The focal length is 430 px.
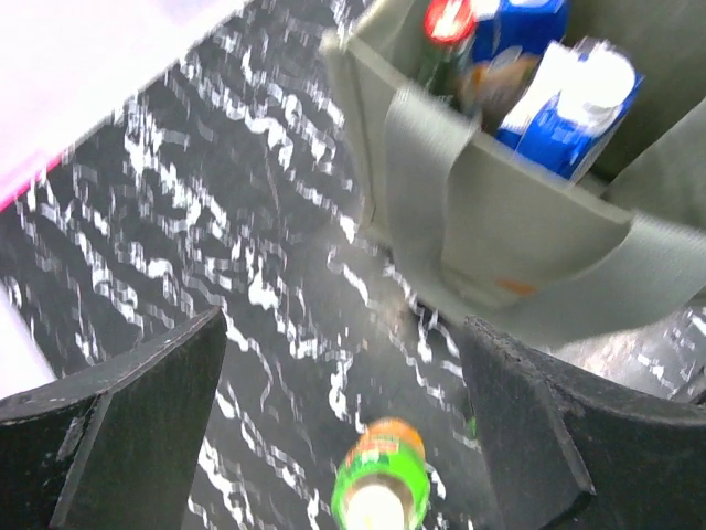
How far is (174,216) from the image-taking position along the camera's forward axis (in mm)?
541

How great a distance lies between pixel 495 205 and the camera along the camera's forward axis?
8.86 inches

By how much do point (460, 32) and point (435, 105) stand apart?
57 mm

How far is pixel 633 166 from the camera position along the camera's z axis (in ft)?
0.94

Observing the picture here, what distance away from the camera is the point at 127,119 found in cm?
58.8

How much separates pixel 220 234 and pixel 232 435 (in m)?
0.23

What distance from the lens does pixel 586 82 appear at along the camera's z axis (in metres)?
0.24

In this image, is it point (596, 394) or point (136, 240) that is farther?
point (136, 240)

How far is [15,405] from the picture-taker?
0.07 metres

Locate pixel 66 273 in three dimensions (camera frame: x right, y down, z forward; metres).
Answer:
(-0.354, 0.007, 0.546)

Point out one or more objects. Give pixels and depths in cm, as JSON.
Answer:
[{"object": "bag", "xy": [496, 221], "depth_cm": 23.6}, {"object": "orange bottle", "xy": [381, 486], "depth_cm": 24.7}]

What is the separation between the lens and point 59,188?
579 millimetres

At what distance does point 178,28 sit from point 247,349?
17.61 inches

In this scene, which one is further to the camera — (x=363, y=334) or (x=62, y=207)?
(x=62, y=207)

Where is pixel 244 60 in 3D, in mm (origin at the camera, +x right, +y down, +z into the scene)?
(-135, -280, 581)

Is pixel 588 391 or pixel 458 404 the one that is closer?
pixel 588 391

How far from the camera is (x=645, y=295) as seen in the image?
0.19 metres
